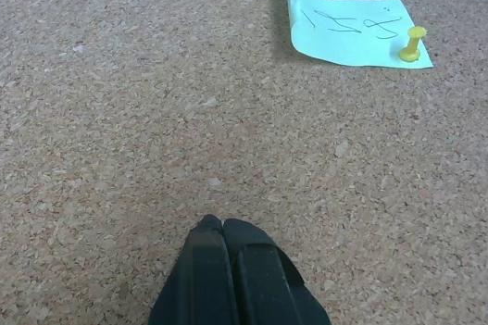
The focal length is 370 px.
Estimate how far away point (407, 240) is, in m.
0.11
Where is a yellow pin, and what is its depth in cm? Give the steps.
Pixel: (410, 45)
Edges: (406, 61), (421, 27)
Apparent size = √((421 − 406)² + (61 − 27)²) = 37 px
True size ≈ 1.4 cm
Distance = focal length × true size / apparent size = 370 × 1.4 / 37 = 14.0 cm
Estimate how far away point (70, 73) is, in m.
0.14
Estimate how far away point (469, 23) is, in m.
0.17
